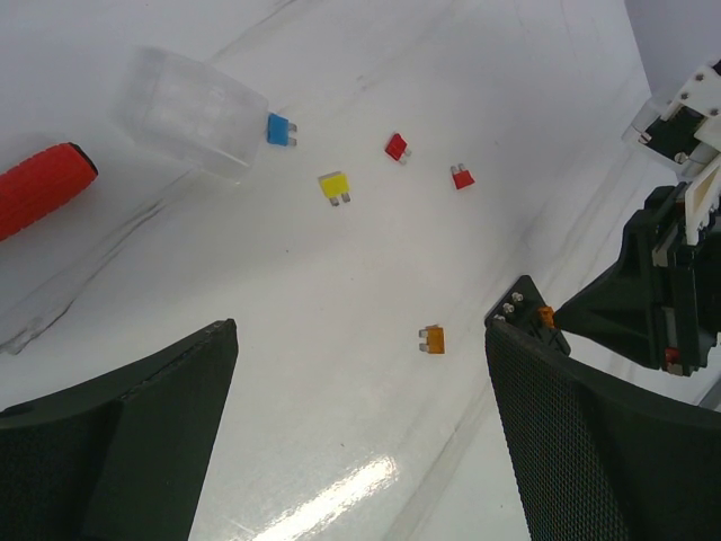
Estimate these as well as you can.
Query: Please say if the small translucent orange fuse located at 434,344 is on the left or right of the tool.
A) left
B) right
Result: B)
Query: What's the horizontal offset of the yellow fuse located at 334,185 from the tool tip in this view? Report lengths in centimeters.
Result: 1.1 cm left
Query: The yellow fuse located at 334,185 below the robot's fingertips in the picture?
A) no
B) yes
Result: A)
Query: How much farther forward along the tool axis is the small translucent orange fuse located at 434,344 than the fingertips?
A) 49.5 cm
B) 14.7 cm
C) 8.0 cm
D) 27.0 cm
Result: C)
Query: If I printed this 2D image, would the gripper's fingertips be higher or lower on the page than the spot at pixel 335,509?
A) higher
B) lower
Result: A)
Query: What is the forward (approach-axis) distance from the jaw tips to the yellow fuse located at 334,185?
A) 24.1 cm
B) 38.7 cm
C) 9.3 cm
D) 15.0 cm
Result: D)
